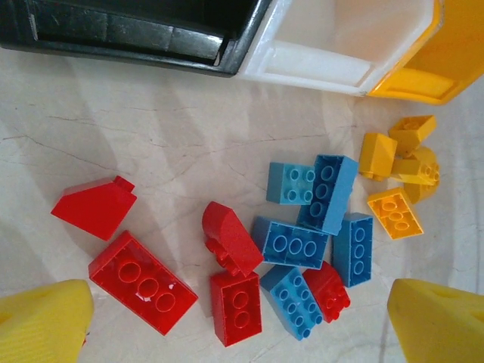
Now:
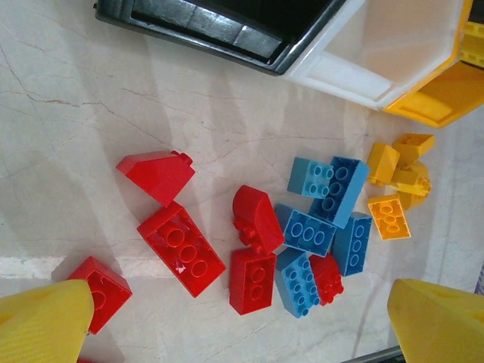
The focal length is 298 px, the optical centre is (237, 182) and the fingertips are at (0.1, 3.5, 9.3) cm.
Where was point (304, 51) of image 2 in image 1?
[251, 44]
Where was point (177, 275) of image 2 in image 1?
[138, 313]
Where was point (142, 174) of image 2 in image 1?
[71, 209]
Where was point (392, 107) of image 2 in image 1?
[378, 90]
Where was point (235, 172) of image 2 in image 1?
[199, 189]
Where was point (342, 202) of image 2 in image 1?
[330, 205]
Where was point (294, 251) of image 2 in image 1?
[282, 267]
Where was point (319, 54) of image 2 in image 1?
[271, 46]
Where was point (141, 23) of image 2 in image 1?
[51, 44]
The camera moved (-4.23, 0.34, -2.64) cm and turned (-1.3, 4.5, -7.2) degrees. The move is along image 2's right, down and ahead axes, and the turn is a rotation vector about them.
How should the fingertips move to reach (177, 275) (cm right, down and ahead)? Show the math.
Match in image 1: (138, 313)
Lens distortion: small
Corrected for the turn = (138, 313) rotated by (1.3, -4.5, 7.2) degrees = (97, 294)
Disparity in x = 97 - 177 = -80 px
Pixels from centre = 97 - 237 = -140 px
Depth = (focal length * move right - pixels from centre * move ahead) / disparity = (298 * (-4.23) - (-140) * (-2.64)) / (-80) = (-1260.54 - 369.6) / (-80) = -1630.14 / (-80) = 20.4 cm
Right of the camera = (x - centre x) * depth / focal length = (177 - 237) * 20.4 / 298 = -4.1 cm
Down from the camera = (y - centre y) * depth / focal length = (275 - 182) * 20.4 / 298 = 6.4 cm
From the fingertips = (right, down, depth) - fingertips = (-4.1, 6.4, 20.4) - (0.1, 3.5, 9.3) = (-4.2, 2.9, 11.1) cm
Is that point where the fingertips would close? no
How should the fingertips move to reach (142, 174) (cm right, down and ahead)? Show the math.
Match in image 1: (71, 209)
Lens distortion: small
Corrected for the turn = (71, 209) rotated by (1.3, -4.5, 7.2) degrees = (37, 180)
Disparity in x = 37 - 142 = -105 px
Pixels from centre = 37 - 237 = -200 px
Depth = (focal length * move right - pixels from centre * move ahead) / disparity = (298 * (-4.23) - (-200) * (-2.64)) / (-105) = (-1260.54 - 528) / (-105) = -1788.54 / (-105) = 17.0 cm
Right of the camera = (x - centre x) * depth / focal length = (142 - 237) * 17.0 / 298 = -5.4 cm
Down from the camera = (y - centre y) * depth / focal length = (174 - 182) * 17.0 / 298 = -0.5 cm
From the fingertips = (right, down, depth) - fingertips = (-5.4, -0.5, 17.0) - (0.1, 3.5, 9.3) = (-5.5, -4.0, 7.7) cm
Is that point where the fingertips would close? no
